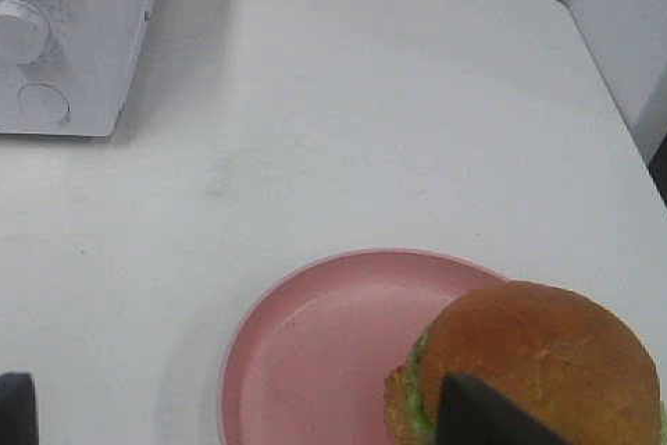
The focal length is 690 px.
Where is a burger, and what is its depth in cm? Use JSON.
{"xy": [539, 342], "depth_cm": 28.2}
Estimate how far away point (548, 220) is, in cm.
48.1
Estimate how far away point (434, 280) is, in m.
0.427
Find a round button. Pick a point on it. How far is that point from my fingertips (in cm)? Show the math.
Where the fingertips would meet: at (240, 421), depth: about 12.0 cm
Round button: at (42, 103), depth: about 50.4 cm
Forward = object depth - fingertip depth = 50.4 - 12.0 = 38.4 cm
Right of the fingertips: about -14.3 cm
Down from the fingertips: about -13.0 cm
Total distance = sqrt(forward^2 + right^2 + down^2) = sqrt(38.4^2 + (-14.3)^2 + (-13.0)^2) = 43.0 cm
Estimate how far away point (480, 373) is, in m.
0.287
